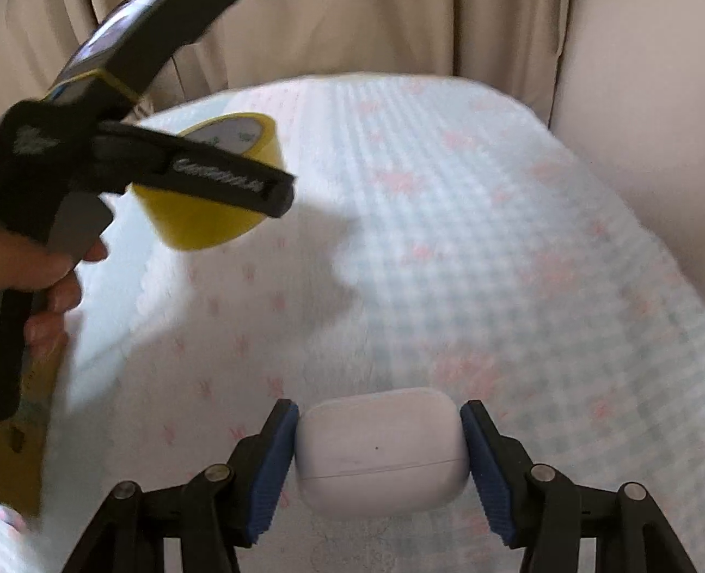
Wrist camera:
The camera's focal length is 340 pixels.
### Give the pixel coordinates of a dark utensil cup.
This image doesn't seem to have a dark utensil cup in it.

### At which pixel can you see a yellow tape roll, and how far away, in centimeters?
(213,212), 14.6 cm

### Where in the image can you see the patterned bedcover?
(540,278)

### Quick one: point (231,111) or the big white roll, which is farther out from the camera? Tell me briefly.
The camera can't see the big white roll from here.

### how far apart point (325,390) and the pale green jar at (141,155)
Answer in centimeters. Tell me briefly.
I don't see a pale green jar.

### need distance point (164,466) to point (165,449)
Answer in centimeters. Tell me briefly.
Taking depth into account, point (164,466) and point (165,449) are 1.0 cm apart.

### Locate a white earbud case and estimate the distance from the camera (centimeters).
(382,455), 8.9 cm

